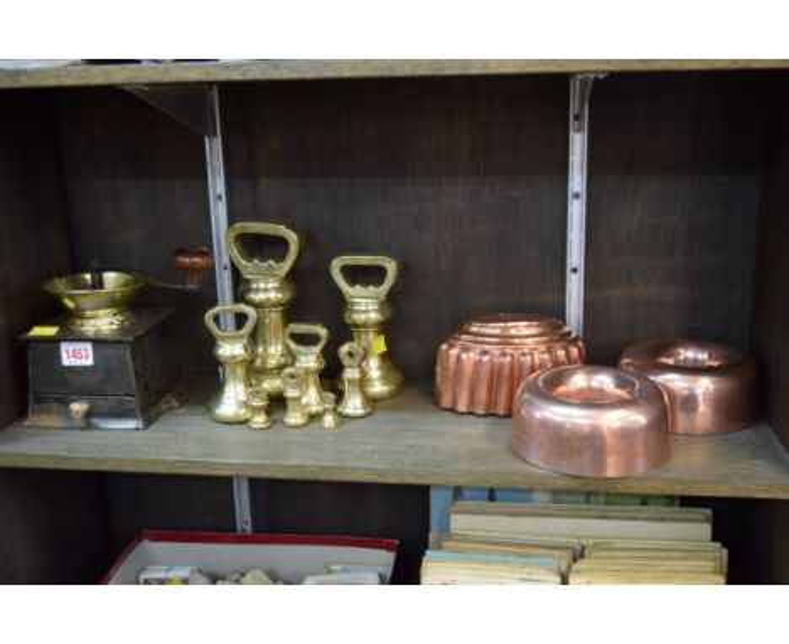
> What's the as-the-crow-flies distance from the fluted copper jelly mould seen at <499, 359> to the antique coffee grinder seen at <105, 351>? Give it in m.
0.50 metres
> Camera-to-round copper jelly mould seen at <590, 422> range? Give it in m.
1.44 metres
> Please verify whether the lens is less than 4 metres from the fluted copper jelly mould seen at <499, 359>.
Yes
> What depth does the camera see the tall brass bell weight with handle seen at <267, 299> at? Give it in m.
1.66 metres
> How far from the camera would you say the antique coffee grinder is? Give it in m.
1.60 metres
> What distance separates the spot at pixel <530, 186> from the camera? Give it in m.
1.68 metres
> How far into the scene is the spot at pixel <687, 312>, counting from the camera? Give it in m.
1.70 metres
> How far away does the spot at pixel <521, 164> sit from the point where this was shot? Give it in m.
1.68 metres
